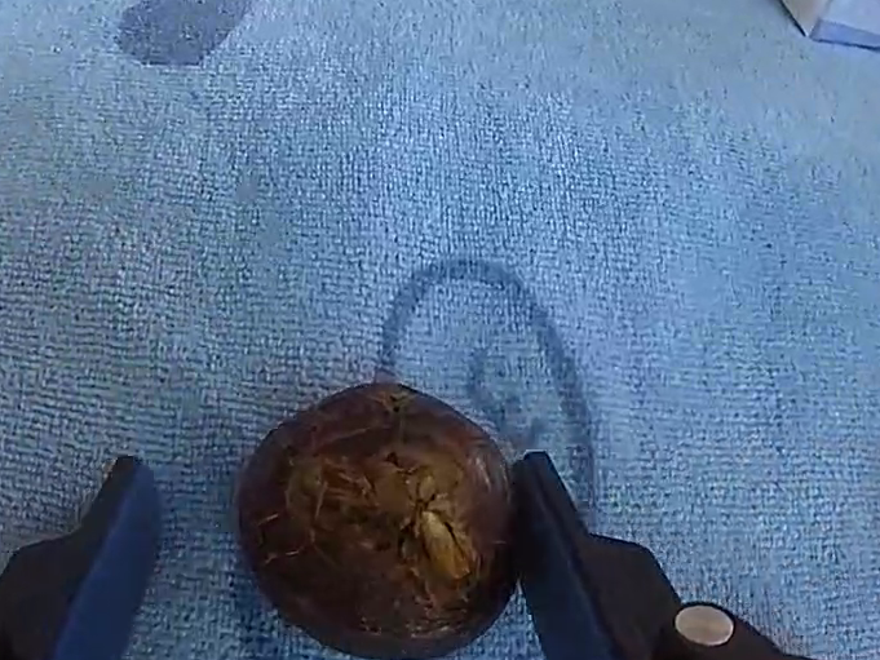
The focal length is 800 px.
Before I do anything, I need to know how wide the dark brown round fruit at (372, 503) is.
[A] 0.9 inches
[B] 2.5 inches
[C] 1.5 inches
[C]

